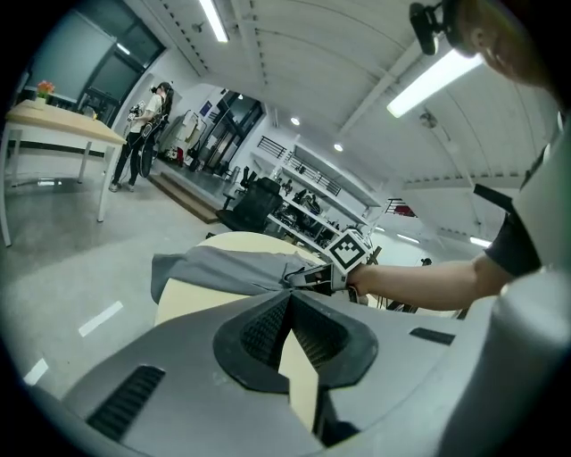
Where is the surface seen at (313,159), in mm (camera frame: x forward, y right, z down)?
(2106, 413, -1131)

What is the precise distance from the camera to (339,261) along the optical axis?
249mm

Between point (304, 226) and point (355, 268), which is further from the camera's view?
point (304, 226)

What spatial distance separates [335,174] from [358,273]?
7.400 feet

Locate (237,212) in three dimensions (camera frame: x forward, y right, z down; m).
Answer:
(1.759, -0.696, -0.186)

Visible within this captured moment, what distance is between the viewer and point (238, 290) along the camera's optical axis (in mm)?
257

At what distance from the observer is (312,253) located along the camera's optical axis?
2145mm

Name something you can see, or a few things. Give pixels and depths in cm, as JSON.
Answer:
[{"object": "shirt", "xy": [223, 265], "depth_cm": 28.7}]

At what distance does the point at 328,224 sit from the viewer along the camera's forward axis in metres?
2.126

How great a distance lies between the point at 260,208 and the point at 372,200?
1.912 metres

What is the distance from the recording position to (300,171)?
2.196 m

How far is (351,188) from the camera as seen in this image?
7.522 feet

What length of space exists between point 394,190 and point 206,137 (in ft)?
20.422

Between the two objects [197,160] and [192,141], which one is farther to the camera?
[197,160]

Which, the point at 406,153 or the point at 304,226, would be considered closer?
the point at 406,153

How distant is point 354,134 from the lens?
2240 millimetres

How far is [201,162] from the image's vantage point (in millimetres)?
3903

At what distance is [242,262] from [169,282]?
17.8 centimetres
